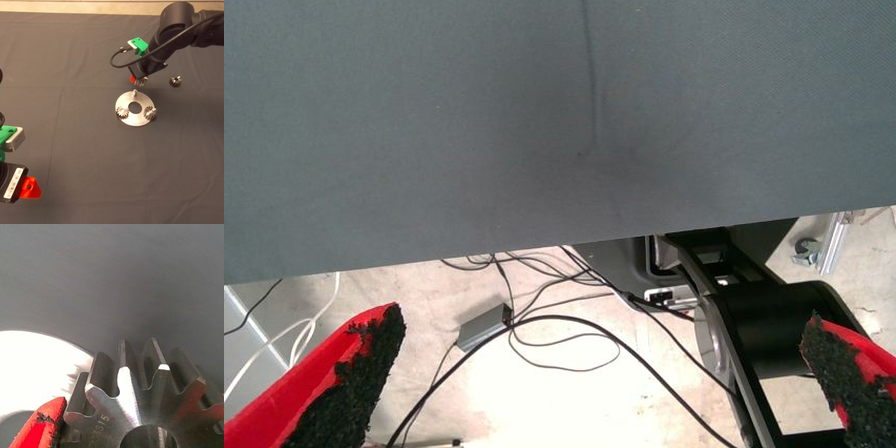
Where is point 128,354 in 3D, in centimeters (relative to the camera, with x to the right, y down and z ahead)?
(0.5, 0.6, 8.7)

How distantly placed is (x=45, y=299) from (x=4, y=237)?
0.040 m

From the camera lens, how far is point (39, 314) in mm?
166

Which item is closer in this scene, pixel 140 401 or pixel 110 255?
pixel 140 401

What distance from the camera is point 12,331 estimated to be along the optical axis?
0.169m

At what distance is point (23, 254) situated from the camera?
16.0 cm

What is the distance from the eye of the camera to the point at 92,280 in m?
0.165

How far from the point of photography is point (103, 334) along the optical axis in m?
0.170

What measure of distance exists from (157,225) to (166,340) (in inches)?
2.67

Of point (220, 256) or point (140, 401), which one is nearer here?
point (140, 401)

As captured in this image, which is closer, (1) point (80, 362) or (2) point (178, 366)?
(2) point (178, 366)

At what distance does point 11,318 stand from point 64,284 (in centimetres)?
3.6

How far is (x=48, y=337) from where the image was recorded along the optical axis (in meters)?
0.172

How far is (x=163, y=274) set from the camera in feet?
0.551

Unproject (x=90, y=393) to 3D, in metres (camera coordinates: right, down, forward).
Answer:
(-0.006, 0.015, 0.075)

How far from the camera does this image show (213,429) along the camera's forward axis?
7.7 centimetres

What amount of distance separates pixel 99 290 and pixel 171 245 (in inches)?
1.98

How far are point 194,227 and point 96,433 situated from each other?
0.453ft

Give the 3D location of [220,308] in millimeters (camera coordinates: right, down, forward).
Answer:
(66, -17, 173)

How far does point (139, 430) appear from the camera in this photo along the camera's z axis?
0.084 metres
